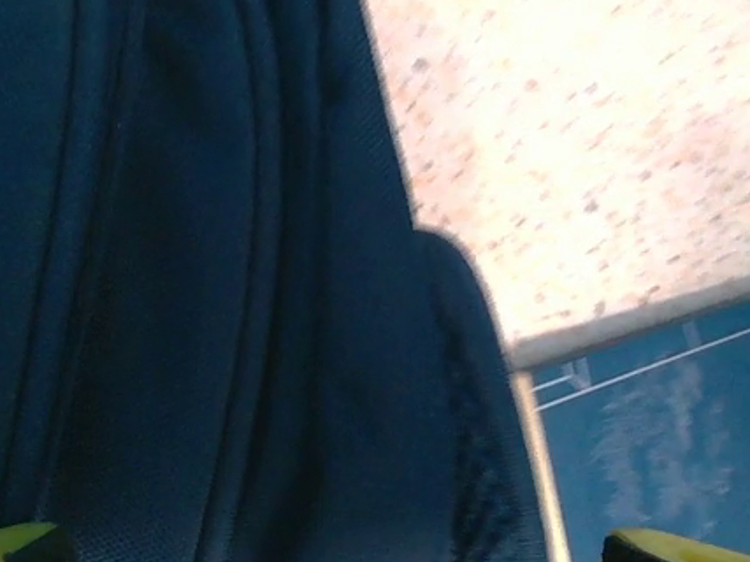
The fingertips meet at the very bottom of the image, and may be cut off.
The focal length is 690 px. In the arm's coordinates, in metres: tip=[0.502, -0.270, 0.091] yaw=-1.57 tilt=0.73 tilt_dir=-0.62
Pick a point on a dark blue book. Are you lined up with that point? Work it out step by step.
Dark blue book: pixel (721, 425)
Going straight down, the gripper lands at: (241, 513)
Gap right in the image ≈ 0.170 m
Gap up in the image ≈ 0.010 m
Image right, in the arm's axes = (cos(yaw), sin(yaw)) = (cos(-1.57), sin(-1.57)) = (0.001, -1.000)
Image up, in the arm's axes = (-sin(yaw), cos(yaw)) = (1.000, 0.001)
Move = gap right * image right + gap up * image up = 0.170 * (0.001, -1.000) + 0.010 * (1.000, 0.001) = (0.010, -0.170) m
Target = tip + move = (0.502, -0.270) + (0.010, -0.170) = (0.512, -0.440) m
Length of the move = sqrt(0.010^2 + (-0.170)^2) = 0.170 m
Lined up (within 0.02 m)? 0.170 >= 0.02, so no
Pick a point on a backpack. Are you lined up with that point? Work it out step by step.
Backpack: pixel (100, 280)
Going straight down, the gripper lands at: (241, 513)
Gap right in the image ≈ -0.025 m
Gap up in the image ≈ 0.042 m
Image right, in the arm's axes = (cos(yaw), sin(yaw)) = (cos(-1.57), sin(-1.57)) = (0.001, -1.000)
Image up, in the arm's axes = (-sin(yaw), cos(yaw)) = (1.000, 0.001)
Move = gap right * image right + gap up * image up = -0.025 * (0.001, -1.000) + 0.042 * (1.000, 0.001) = (0.042, 0.025) m
Target = tip + move = (0.502, -0.270) + (0.042, 0.025) = (0.544, -0.245) m
Length of the move = sqrt(0.042^2 + 0.025^2) = 0.049 m
Lined up (within 0.02 m)? 0.049 >= 0.02, so no
